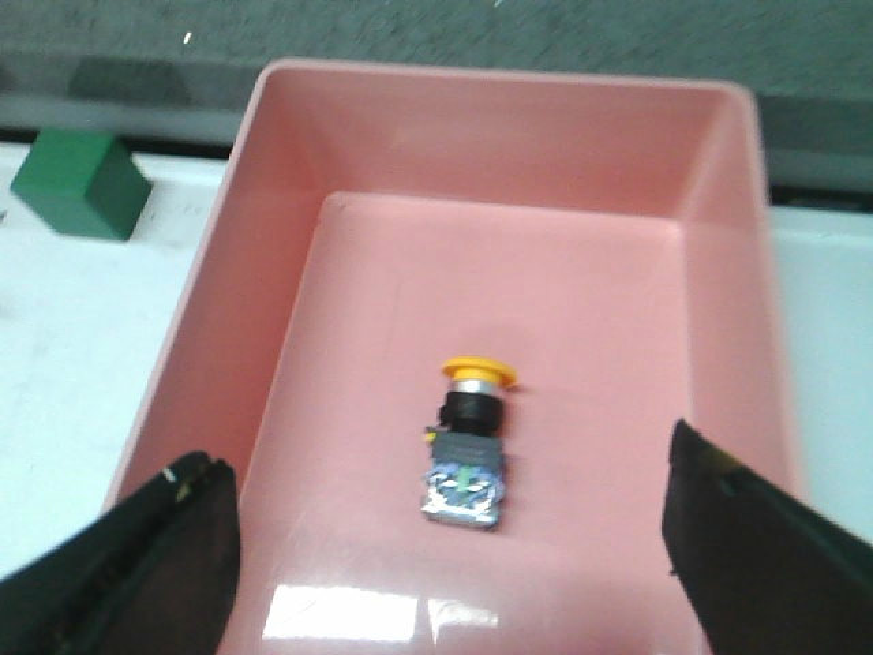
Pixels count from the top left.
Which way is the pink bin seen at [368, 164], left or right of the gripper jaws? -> Left, I think.
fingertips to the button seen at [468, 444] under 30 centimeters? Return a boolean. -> True
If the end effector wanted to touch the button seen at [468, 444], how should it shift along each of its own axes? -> Go 12 millimeters right, 95 millimeters down and 171 millimeters forward.
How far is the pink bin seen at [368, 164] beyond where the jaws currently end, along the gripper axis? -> Approx. 300 millimeters.
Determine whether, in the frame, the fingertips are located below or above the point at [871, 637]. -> In the frame, the fingertips are above the point at [871, 637].
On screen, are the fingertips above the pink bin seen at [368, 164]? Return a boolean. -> False.
